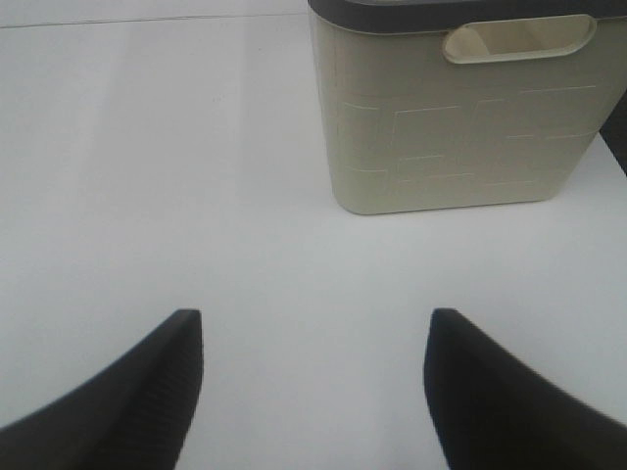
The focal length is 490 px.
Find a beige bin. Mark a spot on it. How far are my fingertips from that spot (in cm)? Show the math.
Where the fingertips would meet: pixel (314, 345), depth ≈ 12.0 cm
Beige bin: pixel (461, 127), depth ≈ 35.3 cm
Ahead = object depth − fingertip depth = 35.3 − 12.0 = 23.3 cm
Right of the fingertips ≈ 10.6 cm
Down from the fingertips ≈ -9.6 cm
Total distance = √(ahead² + right² + down²) = √(23.3² + 10.6² + (-9.6)²) = 27.3 cm
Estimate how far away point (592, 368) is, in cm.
35.5
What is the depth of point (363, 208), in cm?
43.6
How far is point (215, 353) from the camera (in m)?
0.37
